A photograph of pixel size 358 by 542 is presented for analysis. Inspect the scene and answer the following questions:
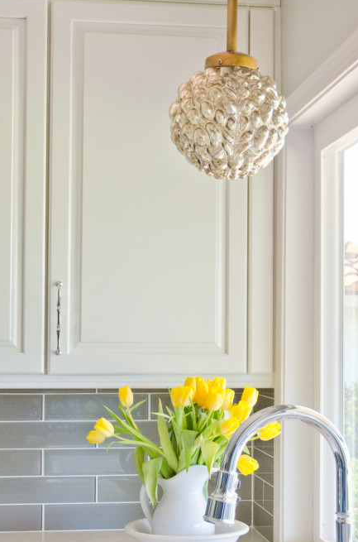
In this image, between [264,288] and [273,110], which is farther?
[264,288]

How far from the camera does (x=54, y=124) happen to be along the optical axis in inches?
82.6

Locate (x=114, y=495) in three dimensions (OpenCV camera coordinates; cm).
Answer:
(-19, 66, 237)

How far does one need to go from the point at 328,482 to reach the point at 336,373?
29 centimetres

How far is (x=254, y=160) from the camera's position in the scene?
136cm

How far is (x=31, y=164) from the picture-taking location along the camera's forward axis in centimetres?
209

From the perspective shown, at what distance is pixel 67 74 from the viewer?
2114 mm

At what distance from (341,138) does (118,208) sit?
0.59 metres

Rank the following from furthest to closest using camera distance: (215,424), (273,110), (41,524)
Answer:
(41,524) > (215,424) > (273,110)

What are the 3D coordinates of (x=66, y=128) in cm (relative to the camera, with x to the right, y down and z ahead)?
(-29, -36, 210)

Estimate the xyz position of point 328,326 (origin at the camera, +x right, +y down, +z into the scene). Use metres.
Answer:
(0.38, 0.14, 2.02)

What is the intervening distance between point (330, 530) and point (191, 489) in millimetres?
400

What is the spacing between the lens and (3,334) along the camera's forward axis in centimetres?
205

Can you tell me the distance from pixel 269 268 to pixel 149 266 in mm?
319

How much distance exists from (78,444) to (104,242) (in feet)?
2.16

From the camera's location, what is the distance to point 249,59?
1.31 meters

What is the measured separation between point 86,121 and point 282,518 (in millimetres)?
1143

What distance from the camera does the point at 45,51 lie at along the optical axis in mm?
2111

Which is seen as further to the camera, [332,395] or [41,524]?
[41,524]

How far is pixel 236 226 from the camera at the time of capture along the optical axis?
213 centimetres

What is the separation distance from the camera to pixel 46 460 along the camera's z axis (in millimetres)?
2367

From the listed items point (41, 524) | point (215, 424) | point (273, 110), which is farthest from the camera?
point (41, 524)

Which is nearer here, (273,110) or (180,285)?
(273,110)
